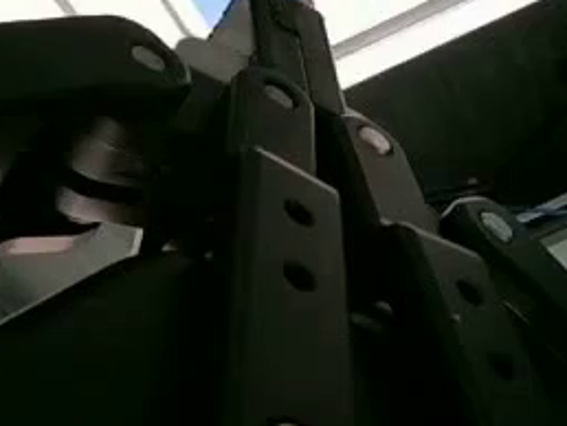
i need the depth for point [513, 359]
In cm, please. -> 9.0 cm
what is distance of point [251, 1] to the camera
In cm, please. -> 14.8 cm
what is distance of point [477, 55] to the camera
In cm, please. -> 127.2 cm
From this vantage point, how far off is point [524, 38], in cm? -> 125.8 cm
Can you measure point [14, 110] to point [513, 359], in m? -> 0.058 m
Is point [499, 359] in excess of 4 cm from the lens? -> Yes
